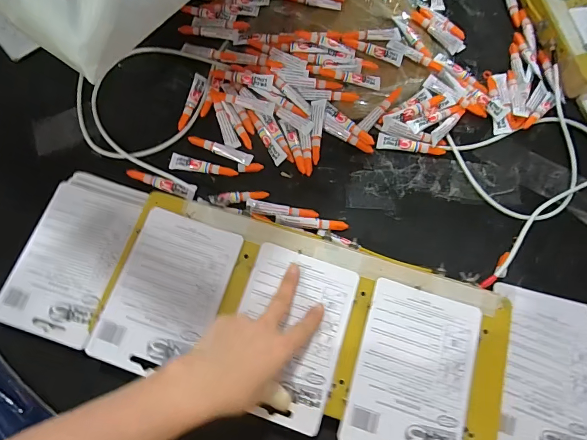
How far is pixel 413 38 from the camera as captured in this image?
55.3 cm

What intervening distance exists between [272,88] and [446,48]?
267mm

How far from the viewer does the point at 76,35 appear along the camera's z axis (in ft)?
1.037

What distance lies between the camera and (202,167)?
0.473m

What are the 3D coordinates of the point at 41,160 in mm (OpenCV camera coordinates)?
(-320, -76, 470)

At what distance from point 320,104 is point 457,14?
0.285 metres

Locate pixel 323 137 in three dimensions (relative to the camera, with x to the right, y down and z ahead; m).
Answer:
(0.039, -0.110, 0.509)

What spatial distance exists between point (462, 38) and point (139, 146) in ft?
1.585

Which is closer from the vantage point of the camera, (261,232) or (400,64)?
(261,232)

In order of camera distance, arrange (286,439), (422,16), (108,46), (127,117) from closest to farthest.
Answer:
1. (108,46)
2. (286,439)
3. (127,117)
4. (422,16)

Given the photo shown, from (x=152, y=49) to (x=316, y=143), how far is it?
0.276 meters

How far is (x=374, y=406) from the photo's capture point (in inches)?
14.59

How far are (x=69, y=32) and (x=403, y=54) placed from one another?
41.8 centimetres

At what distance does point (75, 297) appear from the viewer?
0.400 metres

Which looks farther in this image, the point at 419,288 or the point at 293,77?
the point at 293,77

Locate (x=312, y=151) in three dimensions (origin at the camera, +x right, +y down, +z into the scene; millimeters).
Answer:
(24, -89, 493)

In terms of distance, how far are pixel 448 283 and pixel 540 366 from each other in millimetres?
137

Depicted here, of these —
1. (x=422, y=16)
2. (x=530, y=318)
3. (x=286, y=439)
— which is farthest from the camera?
(x=422, y=16)

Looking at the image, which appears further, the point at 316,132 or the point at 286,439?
the point at 316,132

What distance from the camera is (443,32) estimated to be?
22.25 inches

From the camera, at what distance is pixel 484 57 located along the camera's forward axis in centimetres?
56.9

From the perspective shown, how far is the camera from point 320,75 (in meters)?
0.516

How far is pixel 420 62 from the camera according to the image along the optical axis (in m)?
0.540
